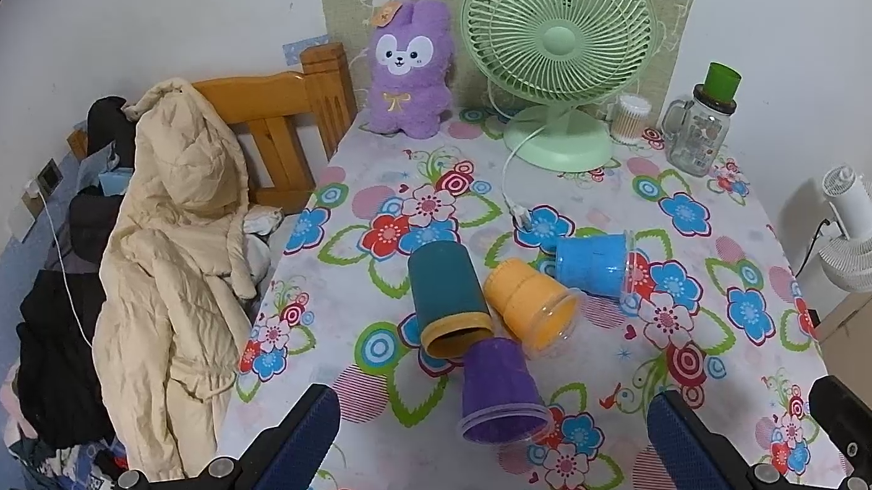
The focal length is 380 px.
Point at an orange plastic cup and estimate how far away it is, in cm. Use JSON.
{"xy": [530, 305], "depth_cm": 32.5}
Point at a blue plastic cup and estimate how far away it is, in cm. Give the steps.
Position in the image: (592, 265)
Edge pixels: (555, 264), (626, 267)
Size in pixels = √((626 − 555)² + (267 − 264)²) = 71 px
Physical size ≈ 7.1 cm
Depth = focal length × physical size / size in pixels = 380 × 7.1 / 71 = 38.0 cm
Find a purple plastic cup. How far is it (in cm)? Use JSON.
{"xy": [502, 399], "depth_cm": 26.7}
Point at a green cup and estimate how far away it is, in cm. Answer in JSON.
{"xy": [722, 81], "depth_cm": 42.3}
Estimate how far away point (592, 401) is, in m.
0.339
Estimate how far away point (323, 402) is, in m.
0.099
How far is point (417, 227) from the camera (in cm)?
46.3
